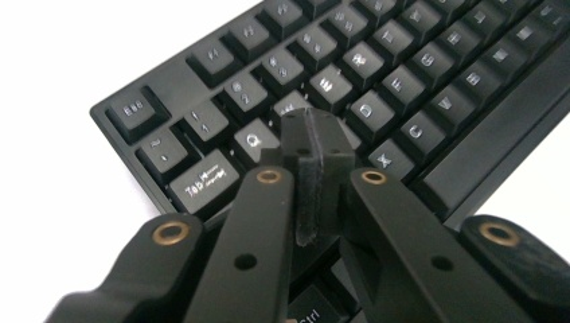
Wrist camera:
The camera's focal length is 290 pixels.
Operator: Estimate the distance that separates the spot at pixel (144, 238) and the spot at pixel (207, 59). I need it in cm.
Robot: It comes to 8.1 centimetres.
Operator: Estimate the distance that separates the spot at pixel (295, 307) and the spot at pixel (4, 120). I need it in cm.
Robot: It comes to 14.6 centimetres.
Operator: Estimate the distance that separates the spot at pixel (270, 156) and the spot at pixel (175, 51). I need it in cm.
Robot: It comes to 8.8 centimetres.
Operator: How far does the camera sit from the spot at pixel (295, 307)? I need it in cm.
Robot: Estimated at 9.3 centimetres.
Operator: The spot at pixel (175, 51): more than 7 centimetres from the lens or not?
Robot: yep
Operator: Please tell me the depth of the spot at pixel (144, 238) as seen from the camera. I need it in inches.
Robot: Approximately 2.4 inches.
